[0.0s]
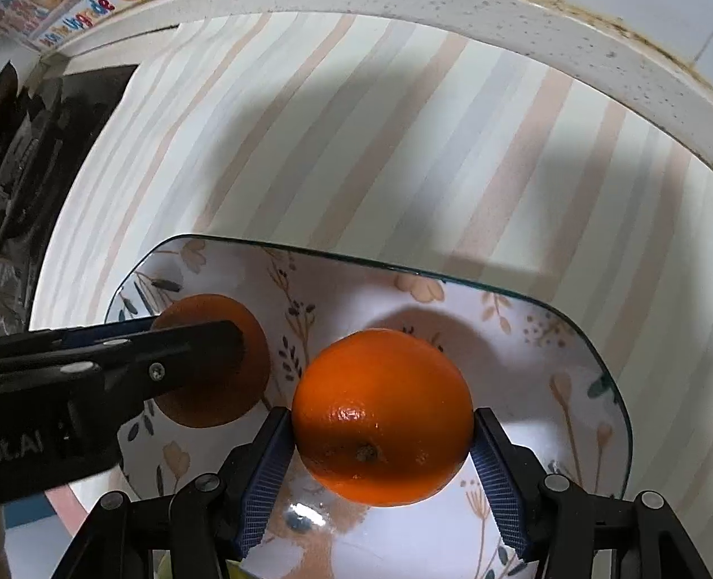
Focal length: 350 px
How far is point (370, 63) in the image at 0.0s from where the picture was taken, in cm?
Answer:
17.7
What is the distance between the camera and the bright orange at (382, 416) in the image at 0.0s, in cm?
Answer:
9.0
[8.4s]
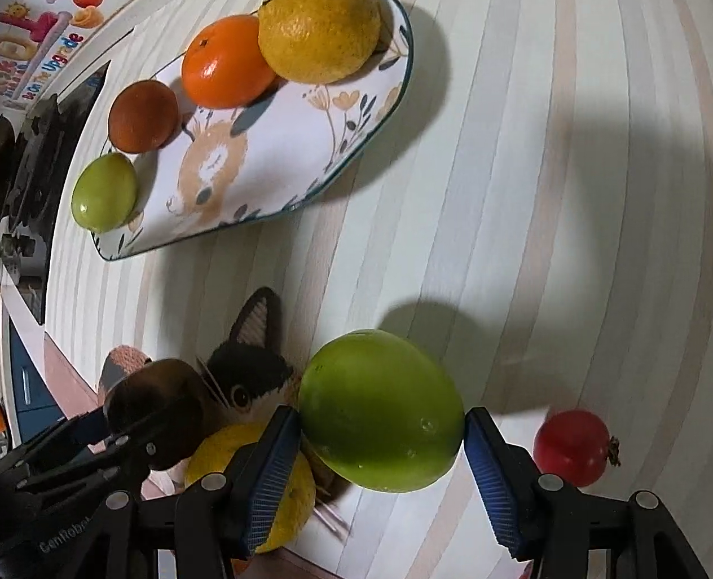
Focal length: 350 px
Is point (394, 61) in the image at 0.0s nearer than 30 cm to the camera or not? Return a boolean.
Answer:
True
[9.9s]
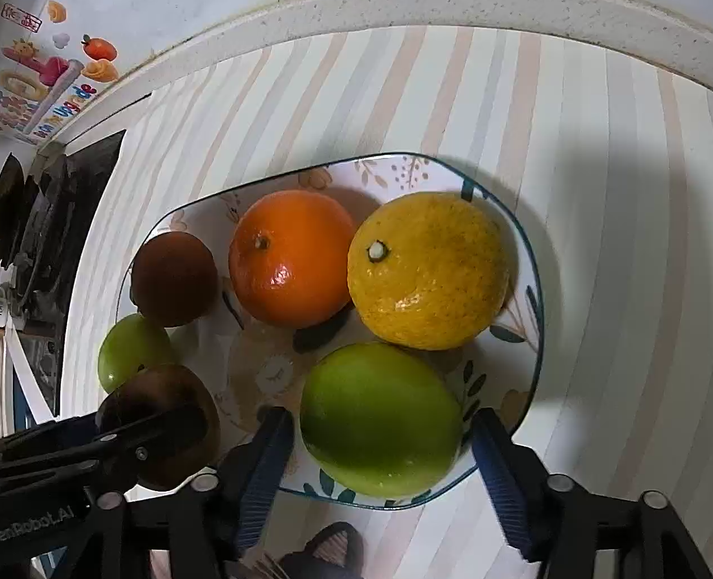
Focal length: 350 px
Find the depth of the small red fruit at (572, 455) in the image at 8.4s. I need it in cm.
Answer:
9.4
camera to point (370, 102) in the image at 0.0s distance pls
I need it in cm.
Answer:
17.2
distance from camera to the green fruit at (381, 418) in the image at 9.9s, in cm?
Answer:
9.8
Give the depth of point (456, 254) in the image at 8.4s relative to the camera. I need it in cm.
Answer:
14.0
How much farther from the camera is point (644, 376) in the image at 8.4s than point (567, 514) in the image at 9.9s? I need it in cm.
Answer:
5.2
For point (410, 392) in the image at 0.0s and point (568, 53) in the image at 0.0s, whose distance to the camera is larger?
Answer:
point (568, 53) in the image at 0.0s
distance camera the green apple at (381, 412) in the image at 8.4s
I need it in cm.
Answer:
9.5
